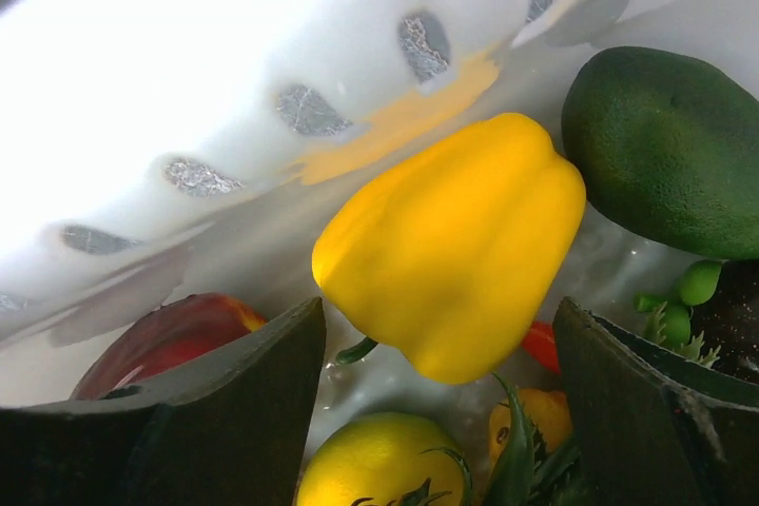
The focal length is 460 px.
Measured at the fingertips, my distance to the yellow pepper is 2.6cm.
